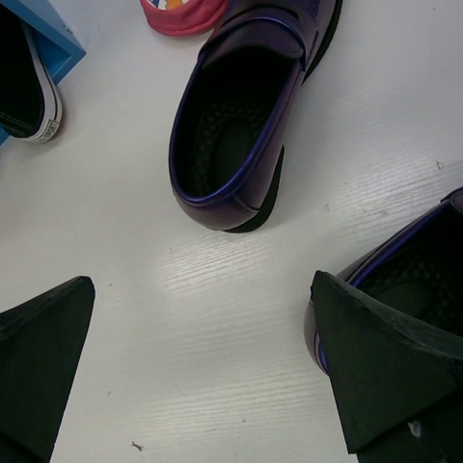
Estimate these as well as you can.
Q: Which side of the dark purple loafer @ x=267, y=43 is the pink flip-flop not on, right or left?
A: right
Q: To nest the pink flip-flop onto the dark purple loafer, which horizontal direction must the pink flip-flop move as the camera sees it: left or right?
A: right
